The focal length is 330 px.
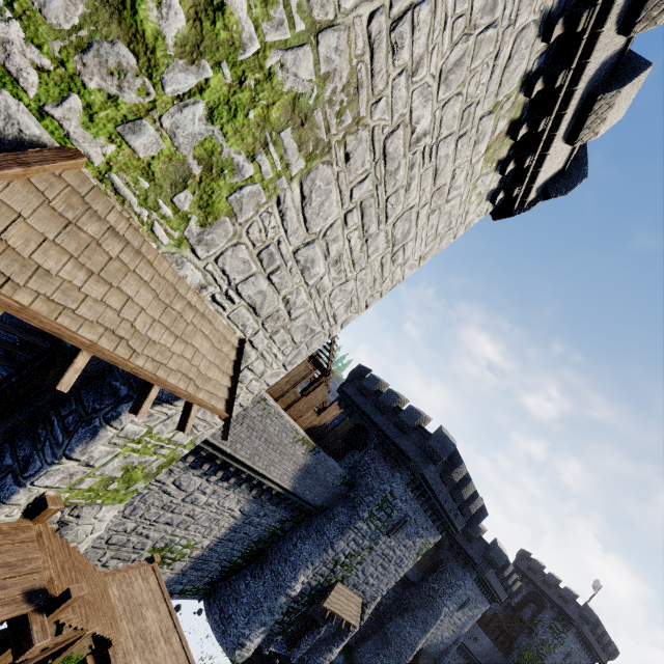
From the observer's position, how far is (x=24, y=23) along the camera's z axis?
2.56m

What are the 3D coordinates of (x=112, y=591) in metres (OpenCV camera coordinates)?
(-6.82, 8.07, 10.31)

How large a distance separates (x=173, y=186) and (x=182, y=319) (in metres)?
1.99

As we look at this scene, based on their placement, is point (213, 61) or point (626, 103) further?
point (626, 103)

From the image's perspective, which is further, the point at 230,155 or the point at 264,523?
the point at 264,523

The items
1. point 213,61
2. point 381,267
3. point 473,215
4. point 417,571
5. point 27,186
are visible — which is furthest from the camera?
point 417,571

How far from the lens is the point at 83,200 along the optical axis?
11.3ft

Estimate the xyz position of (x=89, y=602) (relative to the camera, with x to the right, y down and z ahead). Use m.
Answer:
(-5.37, 5.99, 7.36)

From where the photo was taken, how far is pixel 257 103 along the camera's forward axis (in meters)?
4.01

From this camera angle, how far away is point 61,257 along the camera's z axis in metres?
3.38

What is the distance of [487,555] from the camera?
104 ft

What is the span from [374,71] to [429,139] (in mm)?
2140

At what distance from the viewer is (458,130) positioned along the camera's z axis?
6781 mm

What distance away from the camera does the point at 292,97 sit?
422cm

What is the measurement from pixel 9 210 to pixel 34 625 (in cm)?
621

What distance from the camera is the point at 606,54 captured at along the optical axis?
7.53 m

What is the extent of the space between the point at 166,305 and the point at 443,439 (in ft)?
66.2

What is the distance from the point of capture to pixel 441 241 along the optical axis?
977cm

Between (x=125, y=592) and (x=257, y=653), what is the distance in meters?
18.0

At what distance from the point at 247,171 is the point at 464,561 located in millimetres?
40601

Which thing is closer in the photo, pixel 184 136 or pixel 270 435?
pixel 184 136

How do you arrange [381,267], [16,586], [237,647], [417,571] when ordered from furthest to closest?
[417,571] > [237,647] > [381,267] > [16,586]

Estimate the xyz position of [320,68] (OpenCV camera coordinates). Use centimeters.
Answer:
(-15, -333, 420)
